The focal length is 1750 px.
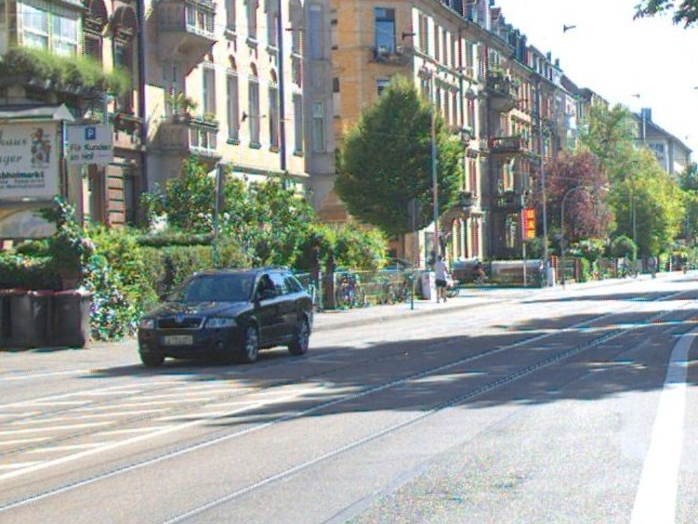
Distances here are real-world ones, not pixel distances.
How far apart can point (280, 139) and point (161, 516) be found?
6035 centimetres

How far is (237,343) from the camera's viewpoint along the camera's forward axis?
2823 centimetres

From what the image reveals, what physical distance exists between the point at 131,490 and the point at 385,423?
459cm

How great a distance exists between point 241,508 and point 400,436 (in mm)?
4234

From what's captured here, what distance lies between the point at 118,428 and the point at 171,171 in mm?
40901

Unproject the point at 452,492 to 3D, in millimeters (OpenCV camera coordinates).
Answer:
(689, 1453, 11640)

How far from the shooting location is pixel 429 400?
19.4 meters

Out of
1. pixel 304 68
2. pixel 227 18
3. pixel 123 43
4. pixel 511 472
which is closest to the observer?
pixel 511 472

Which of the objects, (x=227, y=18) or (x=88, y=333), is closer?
(x=88, y=333)

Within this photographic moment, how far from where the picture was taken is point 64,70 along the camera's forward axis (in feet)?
147

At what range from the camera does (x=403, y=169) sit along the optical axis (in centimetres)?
7816

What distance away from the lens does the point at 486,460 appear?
43.7 feet

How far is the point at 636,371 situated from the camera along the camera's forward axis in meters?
22.5

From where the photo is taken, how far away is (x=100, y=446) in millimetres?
16070

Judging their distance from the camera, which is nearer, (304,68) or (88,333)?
(88,333)

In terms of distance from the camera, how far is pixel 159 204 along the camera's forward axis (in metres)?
51.0

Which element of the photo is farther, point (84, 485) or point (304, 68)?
point (304, 68)

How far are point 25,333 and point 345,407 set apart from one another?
18.0 meters

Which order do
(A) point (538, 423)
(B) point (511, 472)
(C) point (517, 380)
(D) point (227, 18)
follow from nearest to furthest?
(B) point (511, 472) → (A) point (538, 423) → (C) point (517, 380) → (D) point (227, 18)

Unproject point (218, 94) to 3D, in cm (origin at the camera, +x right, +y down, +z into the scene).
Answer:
(-462, -571, 6419)

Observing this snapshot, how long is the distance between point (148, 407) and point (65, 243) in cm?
1674

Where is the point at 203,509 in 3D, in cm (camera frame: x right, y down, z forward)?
(-92, 153, 1164)

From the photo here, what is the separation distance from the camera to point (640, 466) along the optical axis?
12606mm
